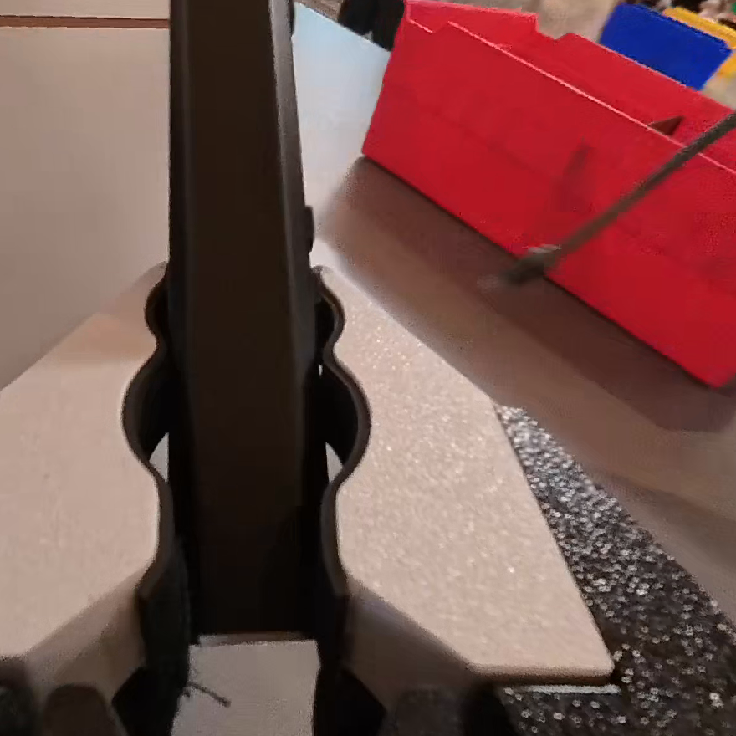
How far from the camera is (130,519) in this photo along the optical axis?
0.074 metres

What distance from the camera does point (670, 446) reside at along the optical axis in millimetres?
354

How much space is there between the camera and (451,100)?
42.9 centimetres

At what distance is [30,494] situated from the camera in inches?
2.94

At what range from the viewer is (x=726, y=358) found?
40.3 cm

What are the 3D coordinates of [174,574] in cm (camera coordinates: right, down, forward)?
(-2.3, 2.3, 7.4)

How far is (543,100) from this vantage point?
0.398m

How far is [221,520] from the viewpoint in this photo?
96mm

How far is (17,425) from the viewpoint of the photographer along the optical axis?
0.083m

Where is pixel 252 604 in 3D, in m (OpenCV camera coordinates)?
(-0.018, 0.033, 0.095)

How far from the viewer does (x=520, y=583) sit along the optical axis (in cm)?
7.6
